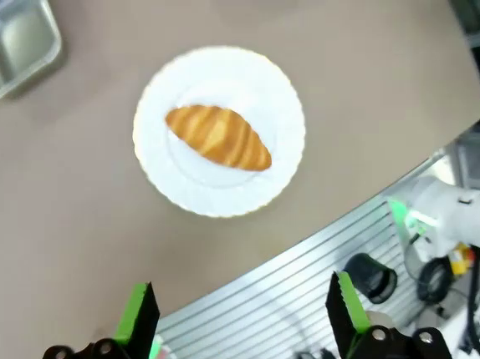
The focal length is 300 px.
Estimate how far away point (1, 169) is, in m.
0.35
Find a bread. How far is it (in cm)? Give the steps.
Pixel: (218, 136)
Edges: (183, 106), (263, 170)
Apparent size = √((263 - 183)² + (170 - 106)²) = 102 px
True size ≈ 13.0 cm
Depth = focal length × true size / apparent size = 300 × 13.0 / 102 = 38.2 cm
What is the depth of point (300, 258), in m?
0.62
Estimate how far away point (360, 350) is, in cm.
8.6
